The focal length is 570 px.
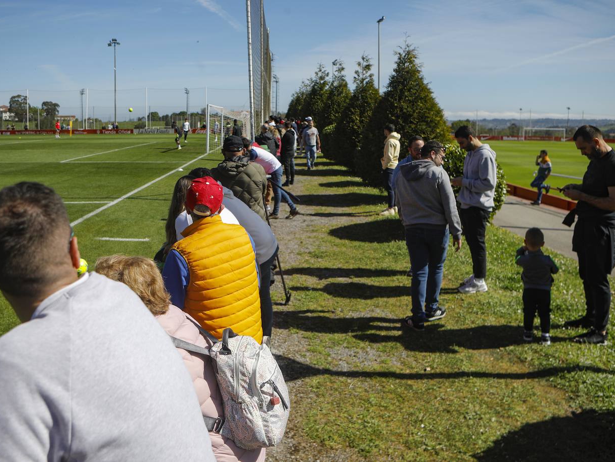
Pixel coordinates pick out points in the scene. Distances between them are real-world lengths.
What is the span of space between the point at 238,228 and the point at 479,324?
385cm

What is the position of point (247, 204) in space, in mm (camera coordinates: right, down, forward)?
(-704, -316, 6627)

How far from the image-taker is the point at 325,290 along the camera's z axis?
7.60 m

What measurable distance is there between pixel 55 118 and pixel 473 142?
227 feet

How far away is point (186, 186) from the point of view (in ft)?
13.3

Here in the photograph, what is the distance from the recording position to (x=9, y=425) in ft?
3.82

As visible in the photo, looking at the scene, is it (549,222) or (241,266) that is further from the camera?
(549,222)

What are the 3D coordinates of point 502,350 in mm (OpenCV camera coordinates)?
(1952, 1193, 5677)

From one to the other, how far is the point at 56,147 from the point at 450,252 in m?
29.3

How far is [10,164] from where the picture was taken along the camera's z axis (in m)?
22.8

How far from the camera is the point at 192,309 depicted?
320 centimetres

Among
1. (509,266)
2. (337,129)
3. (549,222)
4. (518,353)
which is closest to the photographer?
(518,353)

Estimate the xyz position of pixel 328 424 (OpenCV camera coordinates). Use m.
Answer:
(0.16, 1.47, 4.30)

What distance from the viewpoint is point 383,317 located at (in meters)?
6.62

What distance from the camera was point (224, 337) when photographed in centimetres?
239

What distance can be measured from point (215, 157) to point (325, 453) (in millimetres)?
23829

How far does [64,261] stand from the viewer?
4.43 ft

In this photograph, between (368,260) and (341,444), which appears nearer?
(341,444)

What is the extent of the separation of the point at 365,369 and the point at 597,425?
1922mm

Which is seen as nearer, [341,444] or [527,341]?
[341,444]

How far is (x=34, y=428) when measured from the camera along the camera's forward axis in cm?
118

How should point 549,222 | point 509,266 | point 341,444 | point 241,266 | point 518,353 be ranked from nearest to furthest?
point 241,266 → point 341,444 → point 518,353 → point 509,266 → point 549,222

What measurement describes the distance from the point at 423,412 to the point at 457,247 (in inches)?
92.6
